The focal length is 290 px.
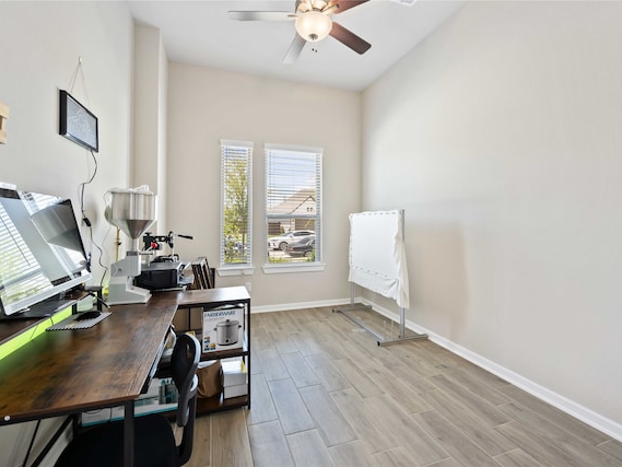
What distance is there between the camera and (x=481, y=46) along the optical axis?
2.65 m

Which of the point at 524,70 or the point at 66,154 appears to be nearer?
the point at 66,154

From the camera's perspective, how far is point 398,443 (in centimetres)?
169

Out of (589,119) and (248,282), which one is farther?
(248,282)

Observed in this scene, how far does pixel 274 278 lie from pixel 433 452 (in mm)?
2876

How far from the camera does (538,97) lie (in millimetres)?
2178

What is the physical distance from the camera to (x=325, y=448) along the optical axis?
165 centimetres

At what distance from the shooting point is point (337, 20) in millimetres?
3011

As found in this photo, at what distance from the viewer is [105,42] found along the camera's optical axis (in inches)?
86.4

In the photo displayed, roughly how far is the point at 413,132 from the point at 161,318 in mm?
3259

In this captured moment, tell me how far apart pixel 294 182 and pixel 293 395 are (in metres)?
2.87

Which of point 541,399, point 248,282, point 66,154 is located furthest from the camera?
point 248,282

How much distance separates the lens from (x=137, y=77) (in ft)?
9.87

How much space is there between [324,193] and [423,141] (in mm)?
1593

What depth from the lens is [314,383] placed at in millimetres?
2328

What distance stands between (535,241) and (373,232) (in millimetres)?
1589

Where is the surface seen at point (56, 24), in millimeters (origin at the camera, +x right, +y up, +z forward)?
(-1308, 1073, 1515)

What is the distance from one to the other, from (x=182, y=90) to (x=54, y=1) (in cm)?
240

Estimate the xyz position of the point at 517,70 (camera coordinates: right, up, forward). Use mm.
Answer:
(1641, 1293, 2334)

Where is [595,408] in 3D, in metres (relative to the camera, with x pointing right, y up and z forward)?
(1.79, -1.10, 1.85)

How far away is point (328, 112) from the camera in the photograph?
4437 millimetres

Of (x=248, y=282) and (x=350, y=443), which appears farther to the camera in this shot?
(x=248, y=282)

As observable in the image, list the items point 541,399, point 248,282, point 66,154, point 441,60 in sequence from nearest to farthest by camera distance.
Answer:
1. point 66,154
2. point 541,399
3. point 441,60
4. point 248,282
